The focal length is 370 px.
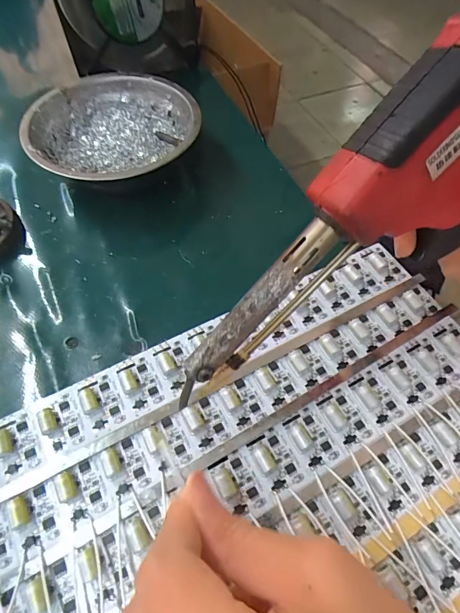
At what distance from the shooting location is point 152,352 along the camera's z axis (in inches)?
8.67

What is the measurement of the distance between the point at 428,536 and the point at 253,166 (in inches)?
10.78

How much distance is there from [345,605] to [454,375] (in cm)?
16.3

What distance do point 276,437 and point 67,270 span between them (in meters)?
0.176

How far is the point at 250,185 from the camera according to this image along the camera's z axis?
0.991 feet

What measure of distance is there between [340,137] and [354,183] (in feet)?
5.593

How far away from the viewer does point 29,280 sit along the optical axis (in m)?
0.250

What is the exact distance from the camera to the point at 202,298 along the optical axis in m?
0.244

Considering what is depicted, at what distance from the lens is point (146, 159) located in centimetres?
29.6

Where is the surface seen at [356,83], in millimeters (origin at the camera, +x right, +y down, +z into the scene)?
(617, -1088, 1810)

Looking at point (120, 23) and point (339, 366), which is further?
point (120, 23)

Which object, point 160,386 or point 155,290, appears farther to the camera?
point 155,290

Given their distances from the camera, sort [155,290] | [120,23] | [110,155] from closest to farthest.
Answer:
[155,290] → [110,155] → [120,23]

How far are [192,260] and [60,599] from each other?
194 millimetres

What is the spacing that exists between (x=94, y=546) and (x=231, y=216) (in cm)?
22.2

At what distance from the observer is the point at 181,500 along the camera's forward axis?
0.129 meters

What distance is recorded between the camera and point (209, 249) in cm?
26.7

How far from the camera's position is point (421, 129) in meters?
0.123

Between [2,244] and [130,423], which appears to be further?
[2,244]

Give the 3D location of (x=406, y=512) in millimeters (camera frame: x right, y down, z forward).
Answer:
(86, 100, 180)

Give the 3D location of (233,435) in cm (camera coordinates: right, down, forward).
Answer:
(0.2, 6.9, 19.6)

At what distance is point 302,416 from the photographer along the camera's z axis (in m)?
0.203

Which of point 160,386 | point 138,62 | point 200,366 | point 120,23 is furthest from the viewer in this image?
point 138,62
